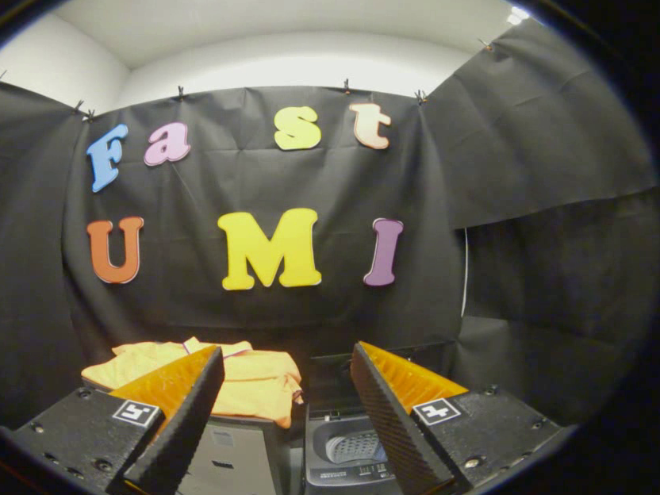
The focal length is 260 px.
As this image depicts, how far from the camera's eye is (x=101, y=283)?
0.75 m

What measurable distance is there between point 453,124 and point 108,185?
4.707 ft

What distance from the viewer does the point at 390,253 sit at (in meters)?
0.93

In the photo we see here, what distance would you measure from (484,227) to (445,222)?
16.6cm

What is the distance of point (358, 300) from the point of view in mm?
915

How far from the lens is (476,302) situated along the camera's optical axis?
2.827ft

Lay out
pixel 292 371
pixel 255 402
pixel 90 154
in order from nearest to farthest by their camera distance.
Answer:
pixel 255 402 < pixel 292 371 < pixel 90 154

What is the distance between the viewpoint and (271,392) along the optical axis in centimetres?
35.8

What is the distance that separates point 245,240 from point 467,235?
0.86 m

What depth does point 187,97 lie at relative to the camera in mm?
785

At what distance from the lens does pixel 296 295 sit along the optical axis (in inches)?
34.53

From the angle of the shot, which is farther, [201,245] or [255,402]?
[201,245]

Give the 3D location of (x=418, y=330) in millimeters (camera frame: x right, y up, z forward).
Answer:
(367, -377, 939)

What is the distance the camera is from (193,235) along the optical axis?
2.660 ft

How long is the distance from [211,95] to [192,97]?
0.299 feet

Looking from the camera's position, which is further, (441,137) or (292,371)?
(441,137)

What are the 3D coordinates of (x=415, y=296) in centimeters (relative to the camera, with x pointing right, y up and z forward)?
(33.5, -21.3, 93.7)
